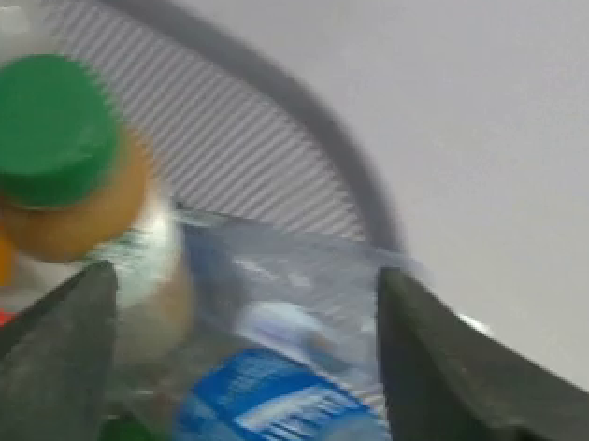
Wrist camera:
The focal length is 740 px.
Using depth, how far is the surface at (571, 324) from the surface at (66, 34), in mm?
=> 395
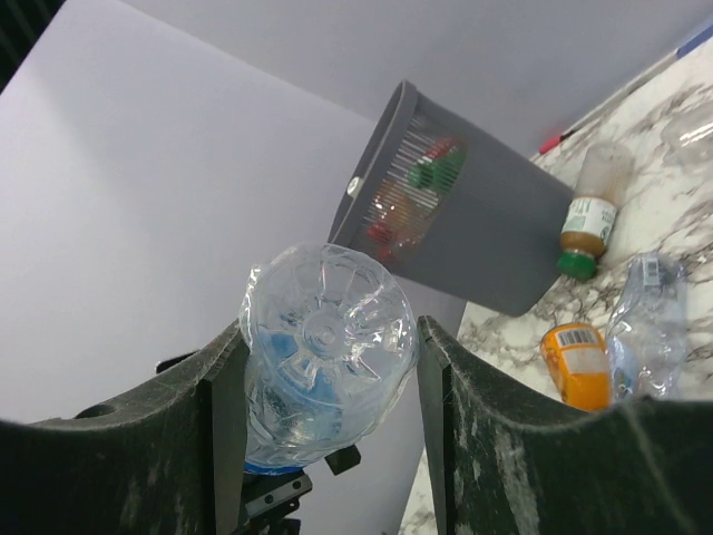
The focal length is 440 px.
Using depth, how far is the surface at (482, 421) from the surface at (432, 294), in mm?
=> 816
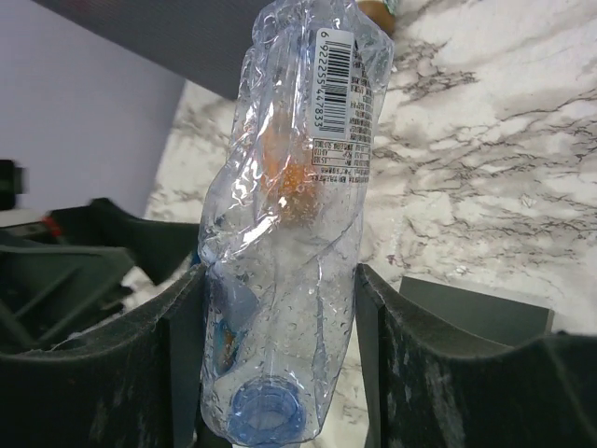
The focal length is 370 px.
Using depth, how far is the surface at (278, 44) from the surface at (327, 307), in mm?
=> 91
